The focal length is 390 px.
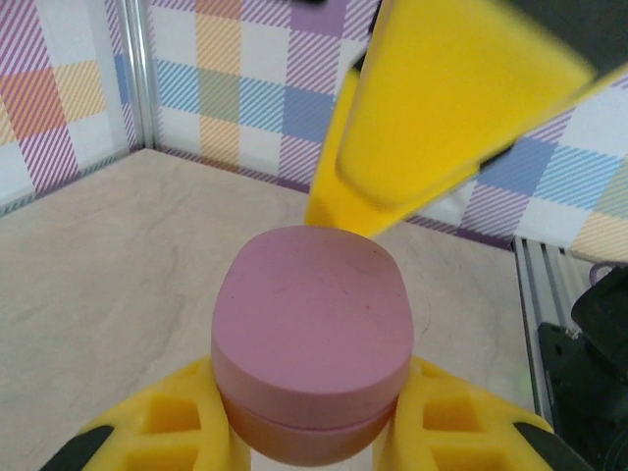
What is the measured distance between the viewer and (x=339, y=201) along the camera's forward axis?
0.367 ft

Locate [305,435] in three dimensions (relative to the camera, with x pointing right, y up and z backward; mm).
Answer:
(0, -33, -64)

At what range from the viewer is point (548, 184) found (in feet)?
1.963

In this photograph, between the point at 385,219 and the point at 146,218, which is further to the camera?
the point at 146,218

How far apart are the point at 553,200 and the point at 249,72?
551mm

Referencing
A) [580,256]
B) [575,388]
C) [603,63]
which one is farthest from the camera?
[580,256]

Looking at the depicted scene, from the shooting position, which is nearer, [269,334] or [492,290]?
[269,334]

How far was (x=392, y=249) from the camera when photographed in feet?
1.902

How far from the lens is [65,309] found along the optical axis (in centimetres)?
41.6

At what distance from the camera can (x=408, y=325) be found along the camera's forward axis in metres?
0.073

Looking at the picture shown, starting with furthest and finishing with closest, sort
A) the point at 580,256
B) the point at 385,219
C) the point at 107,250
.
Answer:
the point at 580,256
the point at 107,250
the point at 385,219

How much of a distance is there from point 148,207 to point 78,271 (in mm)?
162

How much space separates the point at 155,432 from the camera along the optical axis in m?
0.067

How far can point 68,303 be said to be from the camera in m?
0.423

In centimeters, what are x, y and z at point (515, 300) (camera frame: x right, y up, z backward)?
(27.9, -8.6, -51.6)

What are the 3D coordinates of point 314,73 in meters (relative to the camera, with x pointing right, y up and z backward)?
(0.010, 0.273, -0.640)

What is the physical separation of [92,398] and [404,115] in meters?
0.379

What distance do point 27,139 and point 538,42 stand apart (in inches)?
27.73

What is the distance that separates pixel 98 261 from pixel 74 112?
31.3 centimetres

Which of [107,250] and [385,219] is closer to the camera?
[385,219]

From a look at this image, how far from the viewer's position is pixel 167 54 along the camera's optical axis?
2.339 ft

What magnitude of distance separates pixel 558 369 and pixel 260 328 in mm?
459

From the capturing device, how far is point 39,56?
0.562 m
